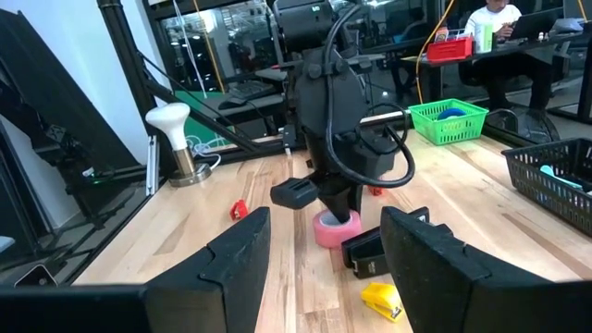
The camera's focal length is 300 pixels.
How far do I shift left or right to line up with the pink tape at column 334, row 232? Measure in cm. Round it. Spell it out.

Right three centimetres.

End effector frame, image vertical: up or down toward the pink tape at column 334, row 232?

Down.

